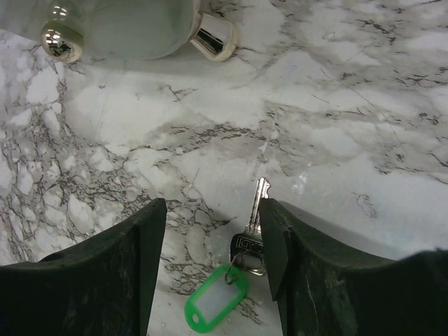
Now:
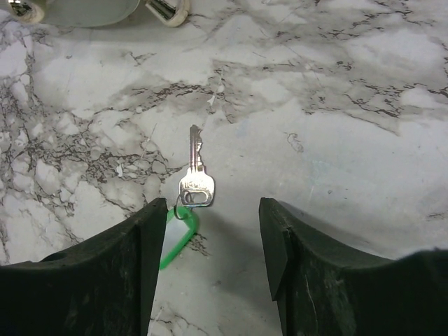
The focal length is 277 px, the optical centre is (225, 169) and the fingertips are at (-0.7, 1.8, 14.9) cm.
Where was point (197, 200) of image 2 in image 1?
[250, 263]
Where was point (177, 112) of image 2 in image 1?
[223, 157]
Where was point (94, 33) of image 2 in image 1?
[129, 62]
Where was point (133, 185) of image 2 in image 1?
[173, 234]
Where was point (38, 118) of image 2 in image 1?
[70, 150]
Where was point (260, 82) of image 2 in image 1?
[322, 131]
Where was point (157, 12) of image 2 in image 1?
[201, 46]
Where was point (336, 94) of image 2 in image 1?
[418, 152]
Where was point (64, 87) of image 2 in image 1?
[97, 119]
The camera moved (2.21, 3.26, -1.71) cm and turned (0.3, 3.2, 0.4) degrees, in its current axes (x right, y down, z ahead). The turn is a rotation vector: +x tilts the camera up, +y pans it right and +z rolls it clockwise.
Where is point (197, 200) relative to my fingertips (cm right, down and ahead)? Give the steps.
In image 1: (250, 263)
Lens distortion: small
Without the rotation = (250, 263) rotated by (-0.3, -3.2, -0.4) degrees = (235, 264)
Disparity in y = 264 - 200 = 64 px
Pixels from centre = 264 - 169 = 95 px
Depth = (focal length · move down - pixels from centre · move ahead) / disparity = (277 · 3.26 - 95 · (-1.71)) / 64 = (903.02 - (-162.45)) / 64 = 1065.47 / 64 = 16.6 cm
Right of the camera = (x - centre x) · depth / focal length = (197 - 225) · 16.6 / 277 = -1.7 cm
Down from the camera = (y - centre y) · depth / focal length = (200 - 169) · 16.6 / 277 = 1.9 cm
From the fingertips = (right, down, depth) - fingertips = (-1.7, 1.9, 16.6) - (-0.7, 1.8, 14.9) = (-1.0, 0.1, 1.7) cm
Would the fingertips close on that exact spot? maybe
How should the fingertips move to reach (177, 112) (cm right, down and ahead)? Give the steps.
In image 1: (223, 157)
Lens distortion: small
Without the rotation = (223, 157) rotated by (-0.3, -3.2, -0.4) degrees = (207, 158)
Disparity in y = 158 - 112 = 46 px
Pixels from centre = 158 - 169 = -11 px
Depth = (focal length · move down - pixels from centre · move ahead) / disparity = (277 · 3.26 - (-11) · (-1.71)) / 46 = (903.02 - 18.81) / 46 = 884.21 / 46 = 19.2 cm
Right of the camera = (x - centre x) · depth / focal length = (177 - 225) · 19.2 / 277 = -3.3 cm
Down from the camera = (y - centre y) · depth / focal length = (112 - 169) · 19.2 / 277 = -4.0 cm
From the fingertips = (right, down, depth) - fingertips = (-3.3, -4.0, 19.2) - (-0.7, 1.8, 14.9) = (-2.6, -5.8, 4.3) cm
Would the fingertips close on that exact spot? no
